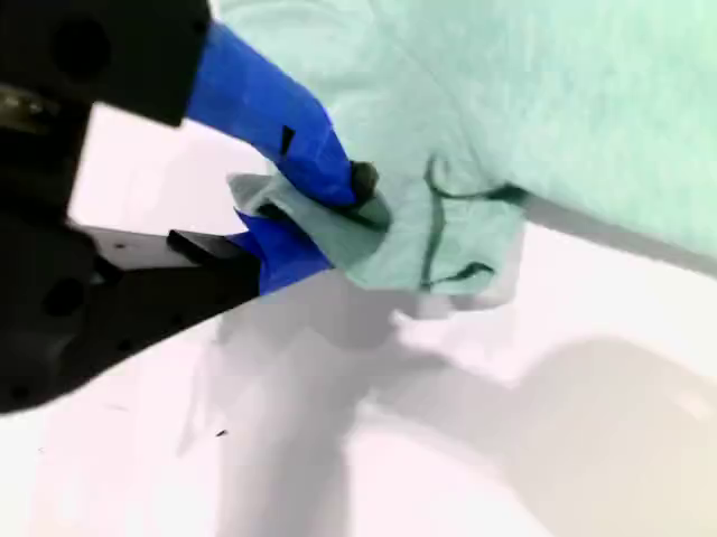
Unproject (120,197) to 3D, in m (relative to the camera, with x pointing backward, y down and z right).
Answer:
(-0.192, -0.034, -0.106)

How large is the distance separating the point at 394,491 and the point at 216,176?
4.38 inches

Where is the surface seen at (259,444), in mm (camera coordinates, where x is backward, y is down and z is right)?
(-129, 50, -30)

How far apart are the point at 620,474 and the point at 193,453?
5.04 inches

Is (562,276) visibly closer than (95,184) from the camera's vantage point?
Yes

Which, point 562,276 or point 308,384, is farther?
point 308,384

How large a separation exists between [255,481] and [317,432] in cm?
3.0

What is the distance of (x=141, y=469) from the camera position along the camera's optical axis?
16.5 centimetres

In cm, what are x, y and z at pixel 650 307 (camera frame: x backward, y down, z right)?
(-7.4, 0.5, 4.9)

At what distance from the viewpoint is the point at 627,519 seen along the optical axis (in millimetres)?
74

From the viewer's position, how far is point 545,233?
8.5 centimetres

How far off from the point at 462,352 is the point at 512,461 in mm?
23

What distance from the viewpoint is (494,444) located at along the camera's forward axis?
0.09 m

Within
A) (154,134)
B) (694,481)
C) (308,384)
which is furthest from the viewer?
(154,134)

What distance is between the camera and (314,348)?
11.9cm

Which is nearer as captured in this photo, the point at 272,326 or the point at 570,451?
the point at 570,451

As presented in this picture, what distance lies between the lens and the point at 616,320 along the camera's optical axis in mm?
77

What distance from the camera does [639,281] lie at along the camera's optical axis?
0.07 meters

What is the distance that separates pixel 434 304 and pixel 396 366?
0.02m

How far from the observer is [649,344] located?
0.07 metres

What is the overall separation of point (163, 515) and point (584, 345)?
0.505ft

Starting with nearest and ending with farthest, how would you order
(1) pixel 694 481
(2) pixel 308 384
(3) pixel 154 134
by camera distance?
(1) pixel 694 481 → (2) pixel 308 384 → (3) pixel 154 134

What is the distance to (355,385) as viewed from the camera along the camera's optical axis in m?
0.11
